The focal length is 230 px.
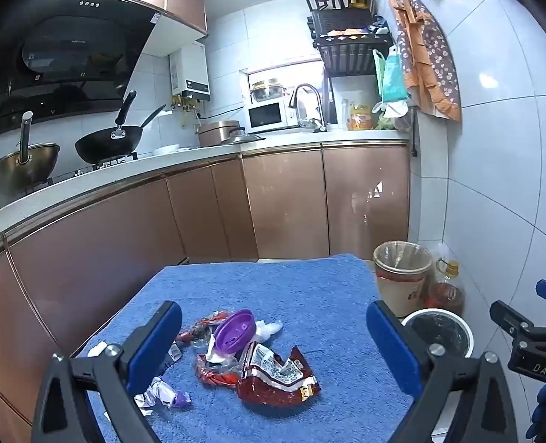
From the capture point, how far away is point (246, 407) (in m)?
0.218

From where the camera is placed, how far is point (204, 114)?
1768 mm

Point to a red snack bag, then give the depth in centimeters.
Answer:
[278,375], 25.3 centimeters

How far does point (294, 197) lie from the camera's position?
4.037ft

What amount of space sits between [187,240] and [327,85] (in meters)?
1.418

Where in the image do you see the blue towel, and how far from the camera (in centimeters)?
(314,302), 41.3 centimeters

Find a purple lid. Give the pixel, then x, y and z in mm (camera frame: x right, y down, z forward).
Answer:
[235,331], at (-60, 175, 329)

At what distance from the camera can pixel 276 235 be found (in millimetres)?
1347

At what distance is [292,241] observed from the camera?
1.329 metres

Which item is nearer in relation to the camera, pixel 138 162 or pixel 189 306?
pixel 189 306

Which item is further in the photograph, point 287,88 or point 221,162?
point 287,88

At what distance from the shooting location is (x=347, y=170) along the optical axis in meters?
1.092

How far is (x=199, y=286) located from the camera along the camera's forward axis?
52.3cm

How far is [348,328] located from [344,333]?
1.4 centimetres

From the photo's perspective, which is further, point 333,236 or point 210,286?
point 333,236

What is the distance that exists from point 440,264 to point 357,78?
4.582 ft

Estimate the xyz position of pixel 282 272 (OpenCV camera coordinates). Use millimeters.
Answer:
(24, 123, 533)

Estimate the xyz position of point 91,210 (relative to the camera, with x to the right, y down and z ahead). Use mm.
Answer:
(-464, -37, 443)

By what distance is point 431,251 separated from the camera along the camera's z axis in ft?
2.830

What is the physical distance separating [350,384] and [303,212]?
1052mm
